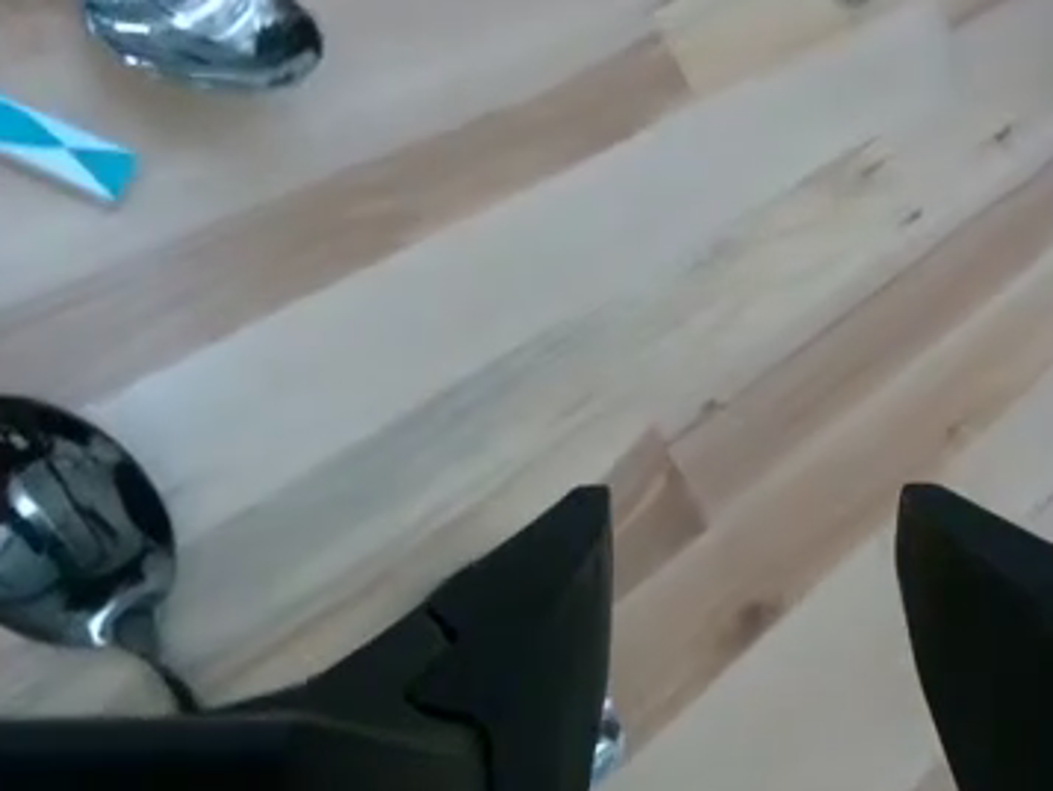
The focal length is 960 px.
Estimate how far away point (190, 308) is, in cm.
26.3
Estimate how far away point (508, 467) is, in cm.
30.2
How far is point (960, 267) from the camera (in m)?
0.416
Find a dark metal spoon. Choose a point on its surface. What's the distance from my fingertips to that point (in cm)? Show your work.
Where the fingertips would meet: pixel (758, 531), depth ≈ 11.0 cm
Dark metal spoon: pixel (42, 503), depth ≈ 21.8 cm
Ahead = object depth - fingertip depth = 21.8 - 11.0 = 10.8 cm
Right of the fingertips ≈ -15.5 cm
Down from the fingertips ≈ 1.3 cm
Straight-line distance = √(ahead² + right² + down²) = √(10.8² + (-15.5)² + 1.3²) = 18.9 cm
